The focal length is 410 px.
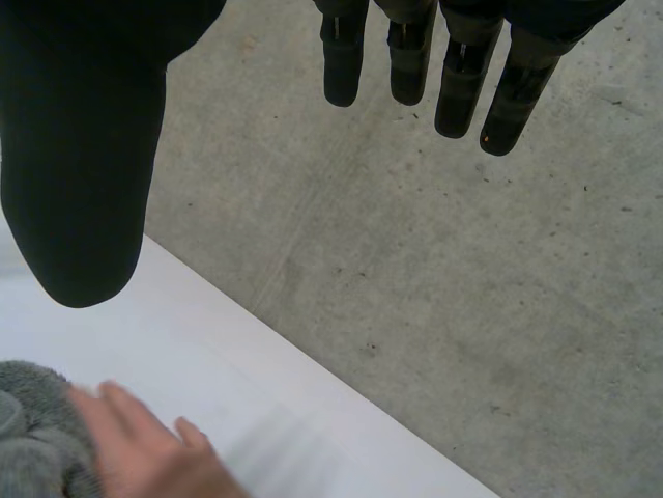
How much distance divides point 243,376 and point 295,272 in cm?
20.3

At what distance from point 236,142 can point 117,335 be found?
386 millimetres

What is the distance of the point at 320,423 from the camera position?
22.11 inches

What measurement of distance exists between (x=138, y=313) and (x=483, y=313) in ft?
1.627

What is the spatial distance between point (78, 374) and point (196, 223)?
0.375 meters

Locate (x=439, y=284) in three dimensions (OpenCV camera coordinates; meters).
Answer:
(0.172, 0.060, 0.628)

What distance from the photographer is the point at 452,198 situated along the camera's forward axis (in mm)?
621

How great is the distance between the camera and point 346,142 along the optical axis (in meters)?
0.670

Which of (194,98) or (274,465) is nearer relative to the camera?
(274,465)

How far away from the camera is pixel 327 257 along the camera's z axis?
26.87 inches

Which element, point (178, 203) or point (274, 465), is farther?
point (178, 203)

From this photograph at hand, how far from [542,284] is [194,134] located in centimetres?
64.1

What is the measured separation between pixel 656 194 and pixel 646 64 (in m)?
0.173

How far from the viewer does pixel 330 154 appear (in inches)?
26.72

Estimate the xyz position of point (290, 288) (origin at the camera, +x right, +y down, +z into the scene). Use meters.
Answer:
(-0.064, 0.074, 0.704)

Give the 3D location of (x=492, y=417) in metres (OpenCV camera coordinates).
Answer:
(0.247, 0.257, 0.608)

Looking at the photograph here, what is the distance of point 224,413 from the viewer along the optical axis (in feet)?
1.594

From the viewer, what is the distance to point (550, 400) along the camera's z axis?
583mm

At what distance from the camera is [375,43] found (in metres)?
0.652

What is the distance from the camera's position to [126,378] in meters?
0.458
